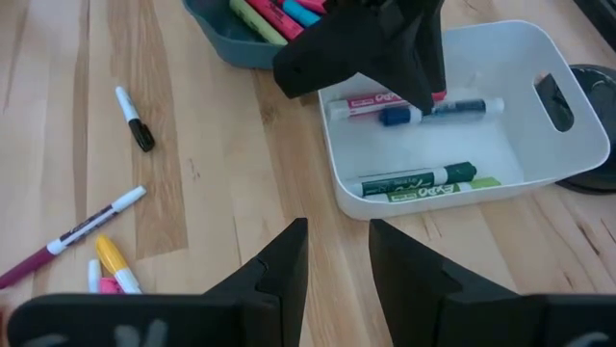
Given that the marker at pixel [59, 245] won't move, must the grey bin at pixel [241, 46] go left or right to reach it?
Left
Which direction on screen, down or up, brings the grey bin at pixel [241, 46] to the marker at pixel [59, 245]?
Down
